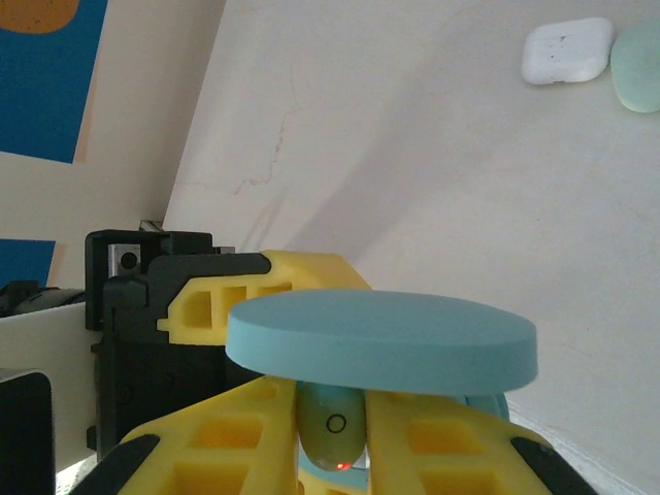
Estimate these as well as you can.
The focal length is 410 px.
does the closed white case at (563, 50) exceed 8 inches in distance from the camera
Yes
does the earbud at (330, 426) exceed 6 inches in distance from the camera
No
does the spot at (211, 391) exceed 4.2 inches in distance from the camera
Yes
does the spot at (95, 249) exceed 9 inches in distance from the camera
No
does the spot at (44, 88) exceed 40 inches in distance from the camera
No
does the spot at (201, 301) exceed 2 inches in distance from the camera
Yes
